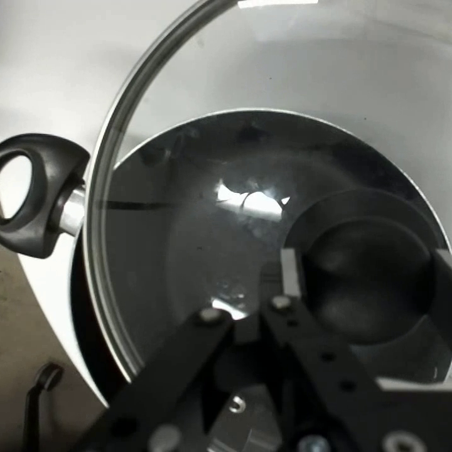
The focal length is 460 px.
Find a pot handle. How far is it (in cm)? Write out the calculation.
Pixel: (39, 204)
Endpoints: (24, 255), (35, 133)
Apparent span = sqrt((35 - 24)^2 + (255 - 133)^2) = 122 px
Actual span ≈ 8.0 cm
Depth = focal length * actual span / apparent span = 460 * 8.0 / 122 = 30.2 cm
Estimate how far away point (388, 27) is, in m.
0.341
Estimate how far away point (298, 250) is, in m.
0.164
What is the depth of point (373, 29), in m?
0.344
